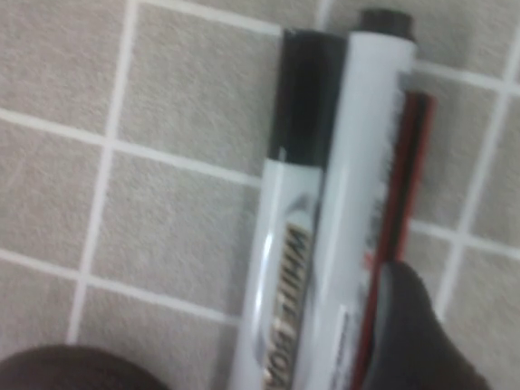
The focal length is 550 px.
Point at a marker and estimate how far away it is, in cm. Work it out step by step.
Position in the image: (312, 55)
Edges: (258, 215), (316, 224)
Apparent size = sqrt((316 - 258)**2 + (224 - 215)**2) = 59 px
Physical size ~ 1.6 cm
Depth = focal length * physical size / apparent size = 550 * 1.6 / 59 = 14.9 cm
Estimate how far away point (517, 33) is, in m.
0.146
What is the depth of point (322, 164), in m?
0.143
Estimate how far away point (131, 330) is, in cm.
17.2
